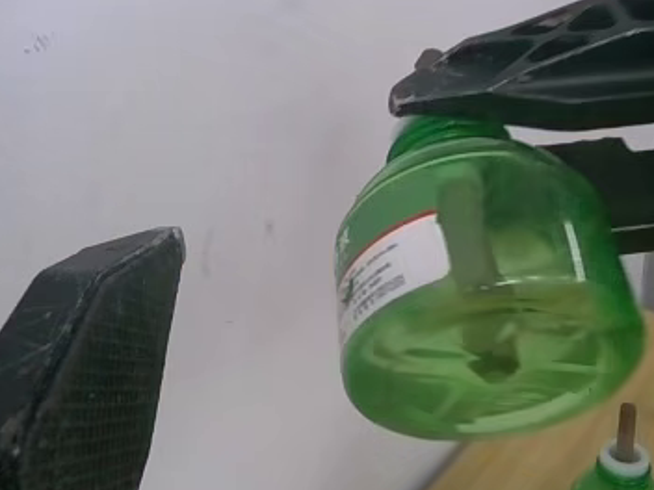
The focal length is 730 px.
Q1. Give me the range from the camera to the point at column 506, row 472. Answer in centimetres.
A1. Close to 39 cm.

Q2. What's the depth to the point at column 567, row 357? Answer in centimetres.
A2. Approximately 11 cm.

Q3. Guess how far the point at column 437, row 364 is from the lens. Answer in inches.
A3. 4 in.

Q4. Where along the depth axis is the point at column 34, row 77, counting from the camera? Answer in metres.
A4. It's about 0.19 m away.

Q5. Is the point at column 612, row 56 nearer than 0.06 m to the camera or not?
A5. no

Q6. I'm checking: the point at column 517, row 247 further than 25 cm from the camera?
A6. no

